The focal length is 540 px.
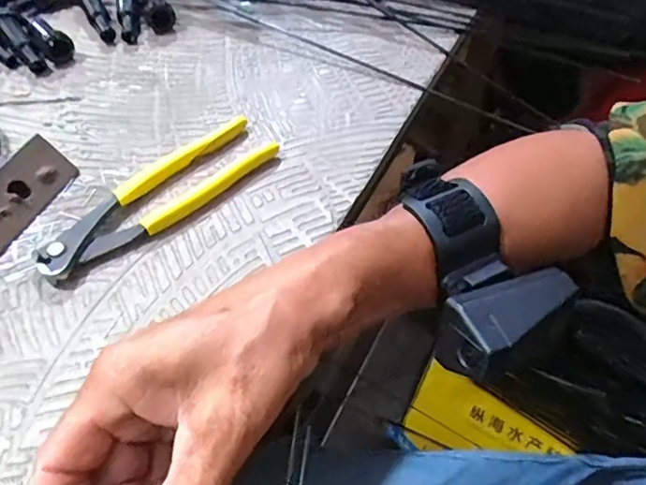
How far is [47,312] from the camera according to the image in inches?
12.48

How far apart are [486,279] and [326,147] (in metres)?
0.18

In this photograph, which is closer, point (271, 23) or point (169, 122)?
point (169, 122)

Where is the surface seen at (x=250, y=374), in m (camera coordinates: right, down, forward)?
(-0.025, 0.045, 0.186)

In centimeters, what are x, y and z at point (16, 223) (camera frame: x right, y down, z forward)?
(-19.6, -1.2, 34.6)

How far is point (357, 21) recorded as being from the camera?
471mm

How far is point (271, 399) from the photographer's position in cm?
18.7

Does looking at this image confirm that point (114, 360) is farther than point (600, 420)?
No

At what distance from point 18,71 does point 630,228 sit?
0.45m

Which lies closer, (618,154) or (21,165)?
(618,154)

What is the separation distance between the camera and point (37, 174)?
358 mm

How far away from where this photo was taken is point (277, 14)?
47.2cm

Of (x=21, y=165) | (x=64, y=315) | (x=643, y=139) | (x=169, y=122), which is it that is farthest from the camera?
(x=169, y=122)

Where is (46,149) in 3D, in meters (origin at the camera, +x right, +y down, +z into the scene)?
(-0.186, -0.063, 0.365)

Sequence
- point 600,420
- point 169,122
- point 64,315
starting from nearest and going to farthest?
point 64,315 < point 169,122 < point 600,420

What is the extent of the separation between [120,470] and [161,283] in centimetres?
14.1

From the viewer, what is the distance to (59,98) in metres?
0.42

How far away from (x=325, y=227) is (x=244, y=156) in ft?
0.27

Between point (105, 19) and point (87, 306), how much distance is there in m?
0.27

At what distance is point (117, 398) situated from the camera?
183 mm

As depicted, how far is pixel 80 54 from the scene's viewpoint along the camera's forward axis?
453 mm

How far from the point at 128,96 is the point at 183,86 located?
4.3cm

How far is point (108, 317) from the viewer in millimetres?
315
